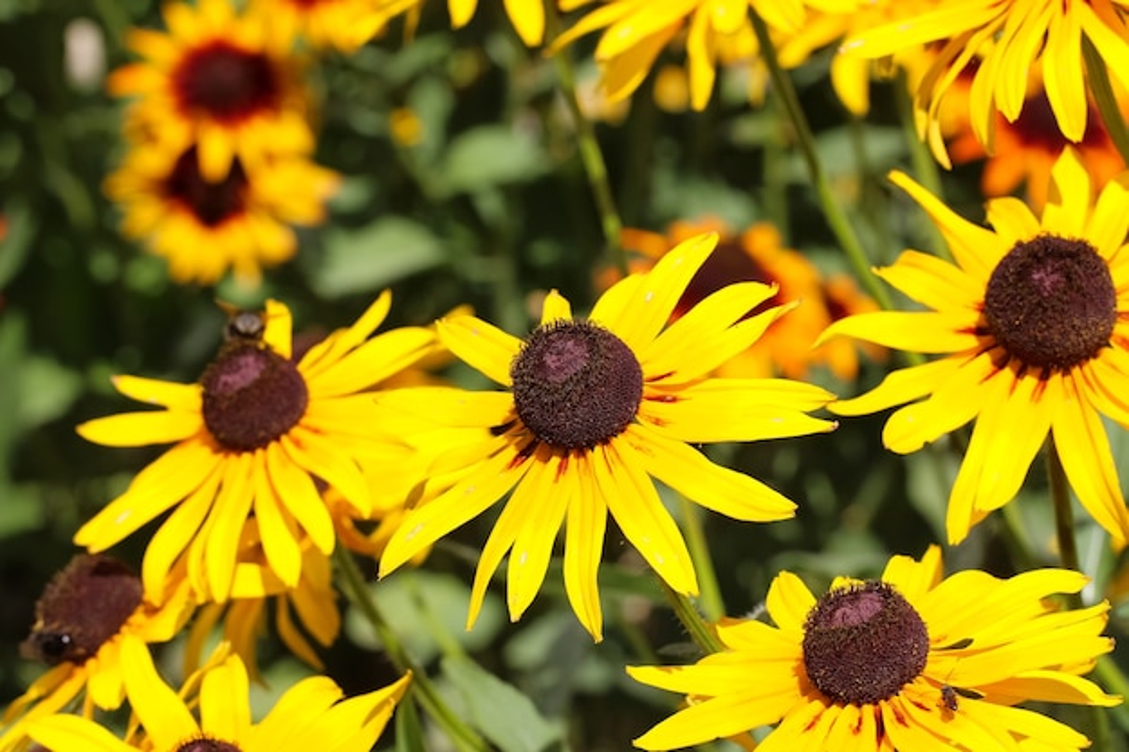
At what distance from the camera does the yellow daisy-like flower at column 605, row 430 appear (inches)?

13.3 inches.

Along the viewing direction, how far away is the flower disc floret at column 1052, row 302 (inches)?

13.5 inches.

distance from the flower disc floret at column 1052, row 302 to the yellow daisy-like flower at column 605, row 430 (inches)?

2.5 inches.

